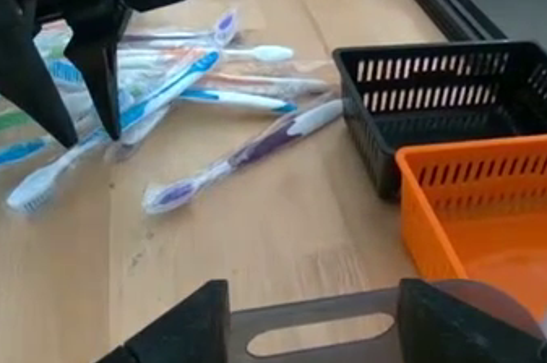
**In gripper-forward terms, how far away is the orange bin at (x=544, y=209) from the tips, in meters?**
Approx. 0.207 meters.

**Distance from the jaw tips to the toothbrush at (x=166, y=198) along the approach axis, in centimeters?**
Approx. 21.0 centimeters.

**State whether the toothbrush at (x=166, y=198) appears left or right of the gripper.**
Left.

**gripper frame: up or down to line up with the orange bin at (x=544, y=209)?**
Down.

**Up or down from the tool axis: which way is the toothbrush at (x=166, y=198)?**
Down.

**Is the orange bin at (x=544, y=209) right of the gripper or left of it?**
Right.

